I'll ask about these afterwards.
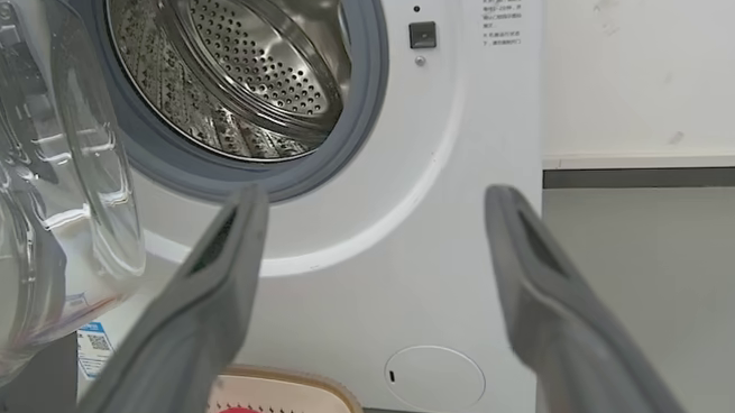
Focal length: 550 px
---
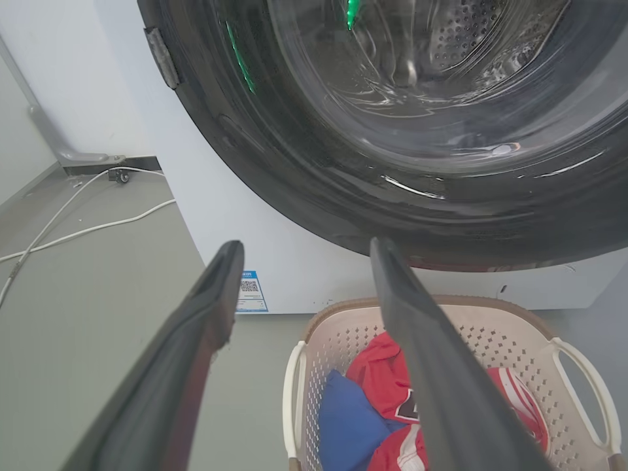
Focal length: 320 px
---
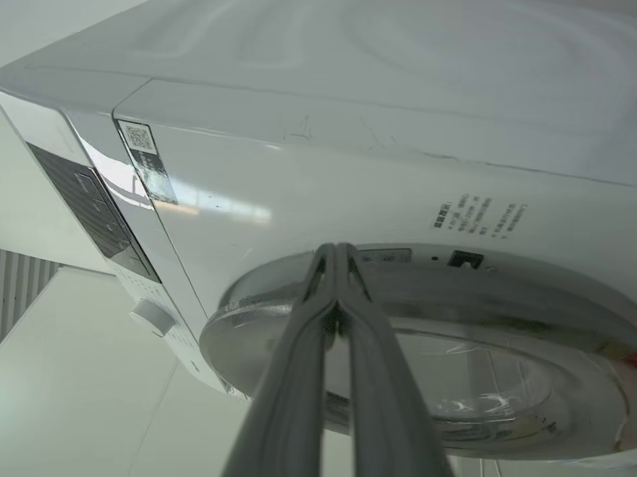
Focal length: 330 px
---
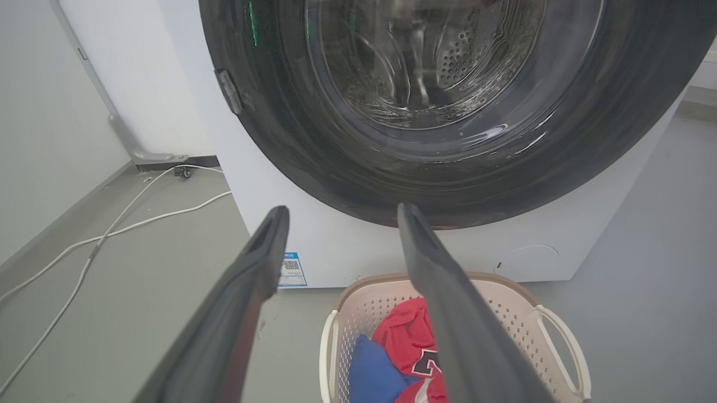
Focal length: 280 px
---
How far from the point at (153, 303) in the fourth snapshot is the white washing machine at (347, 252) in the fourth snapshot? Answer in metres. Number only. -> 0.491
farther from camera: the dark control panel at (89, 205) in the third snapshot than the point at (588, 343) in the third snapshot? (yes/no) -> yes
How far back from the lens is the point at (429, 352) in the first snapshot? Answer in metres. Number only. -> 0.626
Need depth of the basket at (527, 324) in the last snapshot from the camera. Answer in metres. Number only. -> 0.387
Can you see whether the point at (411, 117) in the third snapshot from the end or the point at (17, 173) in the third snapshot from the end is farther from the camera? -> point at (17, 173) in the third snapshot from the end
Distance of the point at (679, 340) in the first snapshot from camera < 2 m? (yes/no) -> yes
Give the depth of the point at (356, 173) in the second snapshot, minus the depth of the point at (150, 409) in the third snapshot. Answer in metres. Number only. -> -0.860
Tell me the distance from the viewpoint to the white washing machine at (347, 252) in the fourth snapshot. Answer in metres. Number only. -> 0.494
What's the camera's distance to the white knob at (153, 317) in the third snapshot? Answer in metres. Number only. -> 0.414
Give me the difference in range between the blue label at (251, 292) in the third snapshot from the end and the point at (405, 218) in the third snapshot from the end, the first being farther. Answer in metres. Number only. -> 0.172
